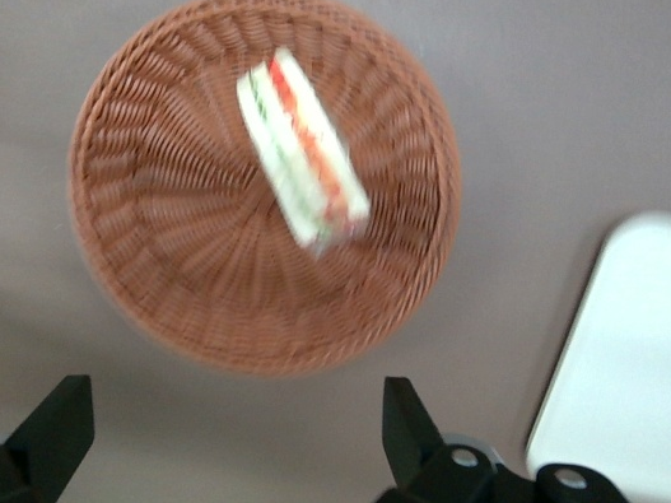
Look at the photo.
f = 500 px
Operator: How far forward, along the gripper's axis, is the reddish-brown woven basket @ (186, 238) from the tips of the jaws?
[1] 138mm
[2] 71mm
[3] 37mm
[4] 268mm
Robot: 4
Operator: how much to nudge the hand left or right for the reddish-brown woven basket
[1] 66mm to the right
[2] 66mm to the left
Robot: 2
